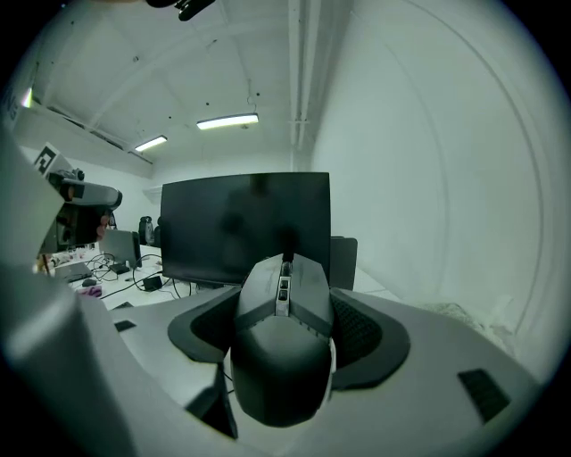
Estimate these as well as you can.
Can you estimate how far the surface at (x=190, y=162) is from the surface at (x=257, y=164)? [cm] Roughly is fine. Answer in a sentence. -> The vector from the surface at (x=257, y=164) to the surface at (x=190, y=162) has a length of 202 centimetres.
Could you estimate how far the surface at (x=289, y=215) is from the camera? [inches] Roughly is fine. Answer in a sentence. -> Relative to the camera, the surface at (x=289, y=215) sits at a depth of 15 inches.
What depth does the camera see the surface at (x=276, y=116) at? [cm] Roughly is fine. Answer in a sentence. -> The camera is separated from the surface at (x=276, y=116) by 239 centimetres.
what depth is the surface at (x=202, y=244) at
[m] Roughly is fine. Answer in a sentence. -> The range from the camera to the surface at (x=202, y=244) is 0.40 metres.
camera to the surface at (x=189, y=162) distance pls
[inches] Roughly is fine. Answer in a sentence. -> Relative to the camera, the surface at (x=189, y=162) sits at a depth of 124 inches.
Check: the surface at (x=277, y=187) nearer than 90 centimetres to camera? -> Yep.
